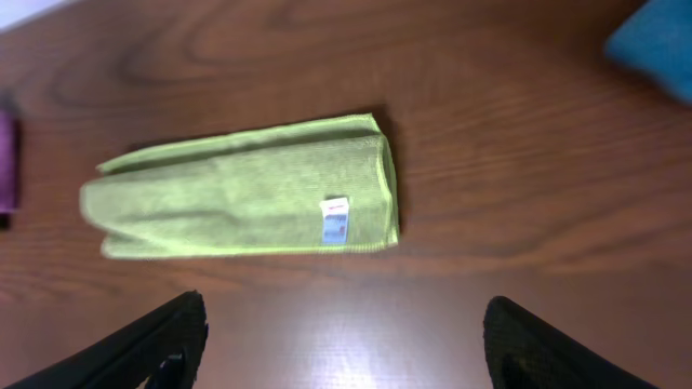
Operator: Compute the depth of the surface at x=106, y=82 in camera coordinates. Reply in plain English.
Robot: About 15.4 inches.
Operator: I want to know how far the surface at x=651, y=293 is from the camera. Reply in plain English.
Robot: Maybe 9.0 inches.
Operator: Guess how far the surface at x=79, y=303 is from the lens. Reply in plain English.
Robot: Close to 15.7 inches.
Operator: Which is at less depth: the surface at x=458, y=200 or the surface at x=305, y=30? Reply in plain English.
Robot: The surface at x=458, y=200 is closer to the camera.
Operator: how far the surface at x=651, y=293 from the surface at x=106, y=82
Reply in plain English.
Robot: roughly 20.9 inches
Operator: How far off is the surface at x=477, y=186 from the surface at x=305, y=30? Reply in plain English.
Robot: It comes to 7.9 inches.
Operator: Find the depth of the surface at x=64, y=141. Reply in plain English.
Robot: About 16.2 inches.
Operator: Compute the depth of the surface at x=477, y=186 in camera coordinates. Reply in plain English.
Robot: The surface at x=477, y=186 sits about 10.4 inches away.
